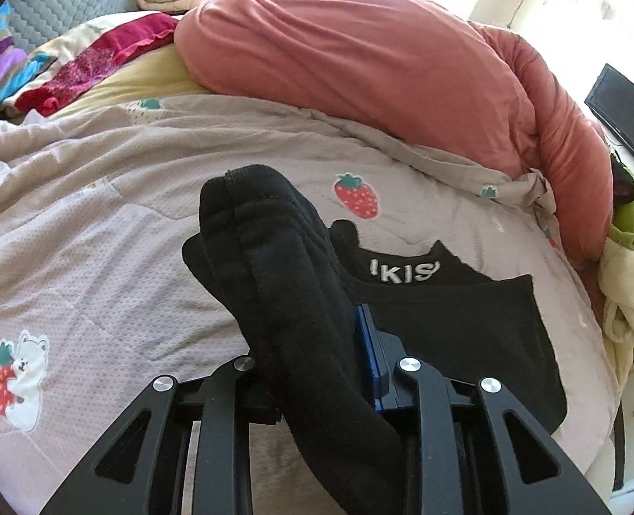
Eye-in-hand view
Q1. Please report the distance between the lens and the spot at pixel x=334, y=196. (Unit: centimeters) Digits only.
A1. 30.9

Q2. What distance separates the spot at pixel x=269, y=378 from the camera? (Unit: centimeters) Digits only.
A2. 7.5

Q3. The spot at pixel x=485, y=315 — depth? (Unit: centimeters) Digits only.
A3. 25.0

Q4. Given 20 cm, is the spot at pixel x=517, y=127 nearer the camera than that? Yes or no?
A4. No.

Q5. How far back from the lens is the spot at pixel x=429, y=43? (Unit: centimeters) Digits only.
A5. 27.6

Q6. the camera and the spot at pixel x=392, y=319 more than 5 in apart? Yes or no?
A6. Yes.

